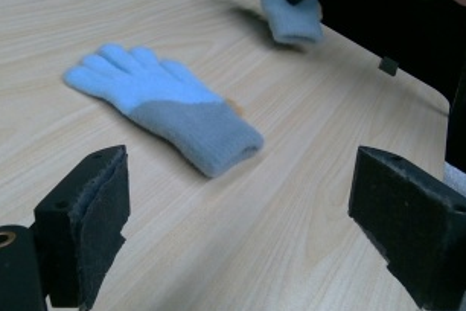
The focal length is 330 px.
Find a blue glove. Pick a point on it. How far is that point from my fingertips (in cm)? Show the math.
Where the fingertips would meet: pixel (240, 168), depth ≈ 11.4 cm
Blue glove: pixel (151, 89), depth ≈ 22.0 cm
Forward = object depth − fingertip depth = 22.0 − 11.4 = 10.6 cm
Right of the fingertips ≈ -5.0 cm
Down from the fingertips ≈ -4.6 cm
Total distance = √(forward² + right² + down²) = √(10.6² + (-5.0)² + (-4.6)²) = 12.6 cm
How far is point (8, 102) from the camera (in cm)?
19.0
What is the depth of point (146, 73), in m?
0.233
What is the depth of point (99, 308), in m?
0.132
